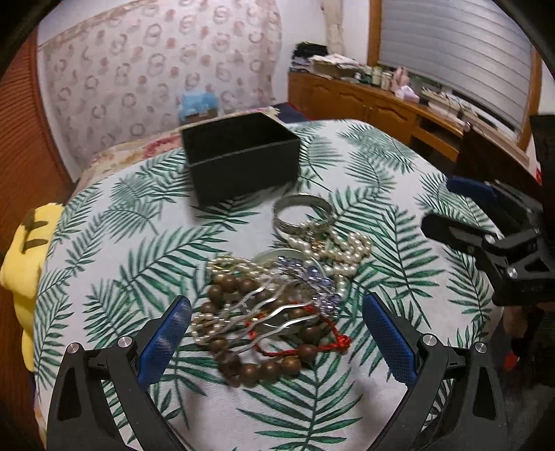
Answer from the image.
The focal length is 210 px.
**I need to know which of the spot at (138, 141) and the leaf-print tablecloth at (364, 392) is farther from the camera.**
the spot at (138, 141)

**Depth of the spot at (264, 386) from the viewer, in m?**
0.117 meters

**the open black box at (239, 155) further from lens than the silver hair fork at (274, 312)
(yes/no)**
yes

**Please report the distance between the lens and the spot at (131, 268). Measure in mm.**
175 millimeters

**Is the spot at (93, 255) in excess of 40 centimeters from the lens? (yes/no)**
no

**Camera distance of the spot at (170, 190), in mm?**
254 millimeters

